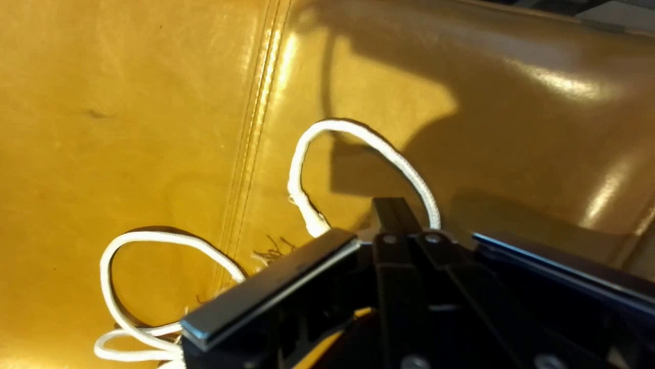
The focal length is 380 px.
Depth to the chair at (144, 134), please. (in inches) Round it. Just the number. 10
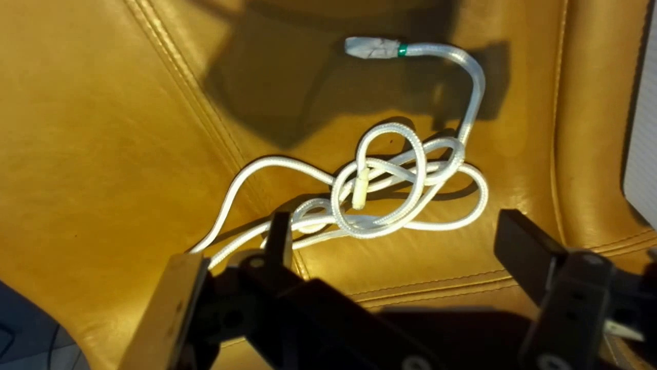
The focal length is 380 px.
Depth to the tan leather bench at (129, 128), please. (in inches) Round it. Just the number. 9
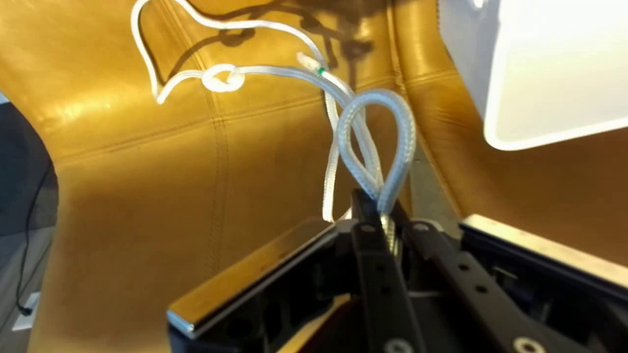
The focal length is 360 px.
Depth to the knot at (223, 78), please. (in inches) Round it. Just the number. 15
